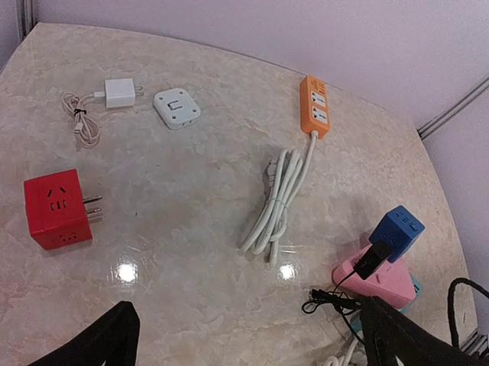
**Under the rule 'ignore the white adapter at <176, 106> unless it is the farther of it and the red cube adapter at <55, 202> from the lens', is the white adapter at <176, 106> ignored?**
no

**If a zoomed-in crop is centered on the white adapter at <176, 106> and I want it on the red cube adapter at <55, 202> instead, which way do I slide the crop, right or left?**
left

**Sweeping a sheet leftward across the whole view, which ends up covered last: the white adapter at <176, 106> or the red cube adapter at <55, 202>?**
the red cube adapter

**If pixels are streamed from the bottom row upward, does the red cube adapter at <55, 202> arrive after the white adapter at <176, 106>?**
no

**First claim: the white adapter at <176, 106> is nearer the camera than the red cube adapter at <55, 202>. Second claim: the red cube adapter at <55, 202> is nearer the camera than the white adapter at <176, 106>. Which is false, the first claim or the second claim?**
the first claim

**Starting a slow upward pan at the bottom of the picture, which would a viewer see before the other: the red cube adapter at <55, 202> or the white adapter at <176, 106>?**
the red cube adapter

